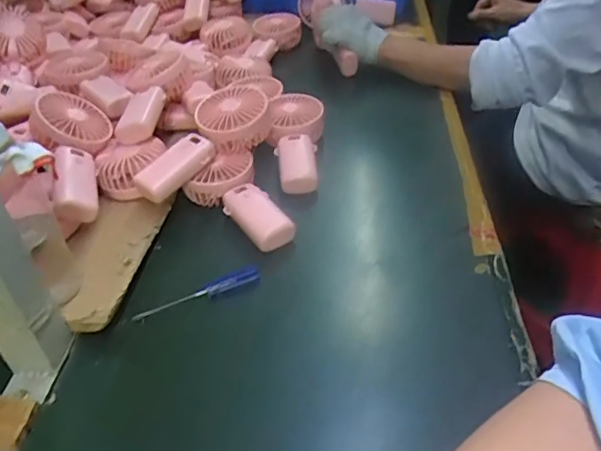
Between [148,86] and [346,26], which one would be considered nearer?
[148,86]

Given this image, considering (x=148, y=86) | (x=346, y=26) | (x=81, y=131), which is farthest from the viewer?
(x=346, y=26)

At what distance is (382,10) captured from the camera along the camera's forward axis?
1067 mm

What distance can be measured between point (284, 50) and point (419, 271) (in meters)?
0.620

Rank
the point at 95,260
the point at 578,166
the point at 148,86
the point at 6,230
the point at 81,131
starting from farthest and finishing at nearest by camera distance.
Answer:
the point at 578,166, the point at 148,86, the point at 81,131, the point at 95,260, the point at 6,230

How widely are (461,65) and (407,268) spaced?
38.4 centimetres

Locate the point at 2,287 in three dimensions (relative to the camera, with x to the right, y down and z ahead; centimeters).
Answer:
(-22.1, 4.6, 40.9)

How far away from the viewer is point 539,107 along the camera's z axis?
32.50 inches

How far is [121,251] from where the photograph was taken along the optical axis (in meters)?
0.562

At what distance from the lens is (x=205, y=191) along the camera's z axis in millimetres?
623

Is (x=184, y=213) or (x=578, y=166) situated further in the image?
(x=578, y=166)

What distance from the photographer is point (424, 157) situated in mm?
884

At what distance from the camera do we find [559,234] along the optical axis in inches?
41.10

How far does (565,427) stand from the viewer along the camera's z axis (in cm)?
32.3

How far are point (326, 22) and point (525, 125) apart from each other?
0.348 metres

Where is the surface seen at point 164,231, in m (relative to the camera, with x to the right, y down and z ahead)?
(-0.152, 0.006, 0.617)

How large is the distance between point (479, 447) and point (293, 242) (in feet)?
0.957

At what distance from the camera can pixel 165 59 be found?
0.697 metres

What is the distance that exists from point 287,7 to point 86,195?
65.0 centimetres

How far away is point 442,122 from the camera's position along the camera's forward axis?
2.675 ft

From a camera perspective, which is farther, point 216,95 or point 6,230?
point 216,95

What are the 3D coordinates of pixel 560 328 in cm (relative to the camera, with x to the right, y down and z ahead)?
(17.1, 6.8, 36.4)

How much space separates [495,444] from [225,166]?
421 millimetres
